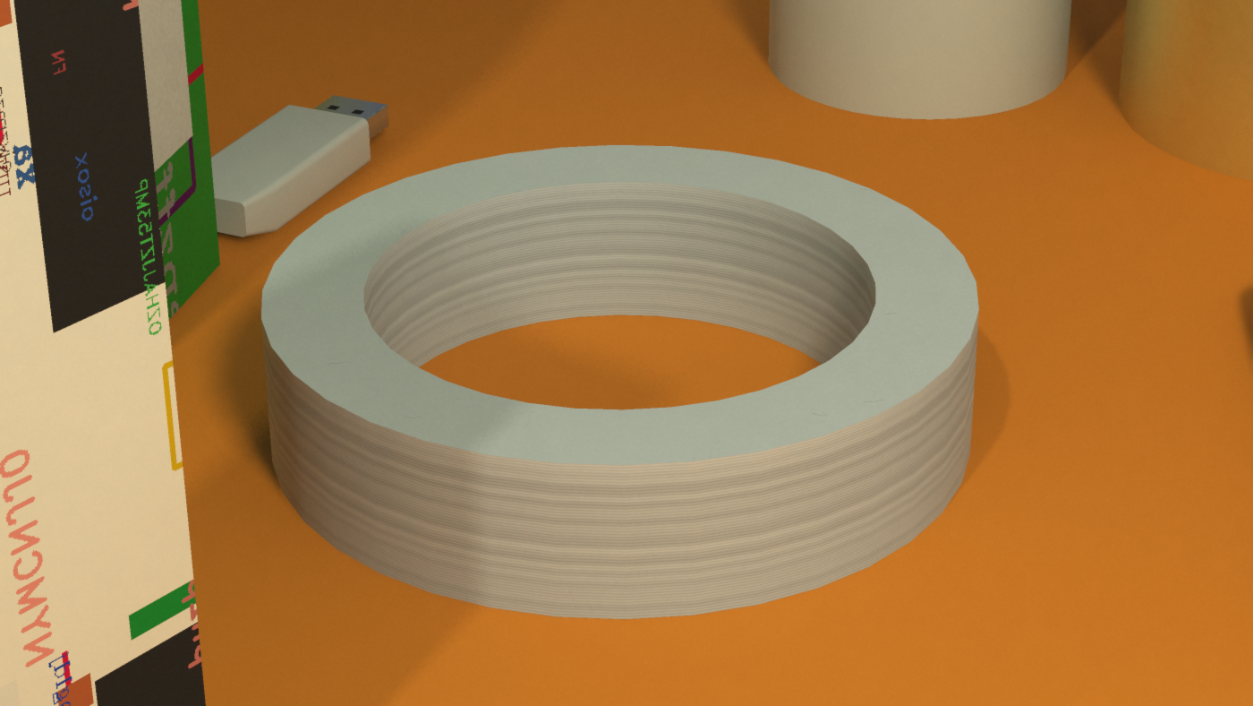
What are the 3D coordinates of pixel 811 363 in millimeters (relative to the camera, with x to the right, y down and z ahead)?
(29, 2, 426)

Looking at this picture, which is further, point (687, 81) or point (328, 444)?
point (687, 81)

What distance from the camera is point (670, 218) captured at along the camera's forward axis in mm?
432

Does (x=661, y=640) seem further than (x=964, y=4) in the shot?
No

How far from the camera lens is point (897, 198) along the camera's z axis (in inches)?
18.98

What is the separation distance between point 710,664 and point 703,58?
217 millimetres

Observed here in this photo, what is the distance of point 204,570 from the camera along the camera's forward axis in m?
0.373

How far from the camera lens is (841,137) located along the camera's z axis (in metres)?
0.507

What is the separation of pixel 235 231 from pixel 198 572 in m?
0.108

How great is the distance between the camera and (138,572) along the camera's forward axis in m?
0.286

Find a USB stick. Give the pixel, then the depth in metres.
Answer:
(292,162), 0.475 metres

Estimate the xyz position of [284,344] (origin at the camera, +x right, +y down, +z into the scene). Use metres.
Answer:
(-0.049, -0.001, 0.381)

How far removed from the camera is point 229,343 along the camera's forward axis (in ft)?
1.422

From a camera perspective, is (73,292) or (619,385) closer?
(73,292)

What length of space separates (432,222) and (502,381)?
2.7 centimetres

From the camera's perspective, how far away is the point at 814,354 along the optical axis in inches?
16.80

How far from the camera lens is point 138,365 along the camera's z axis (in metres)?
0.277

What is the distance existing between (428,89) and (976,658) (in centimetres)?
21.8
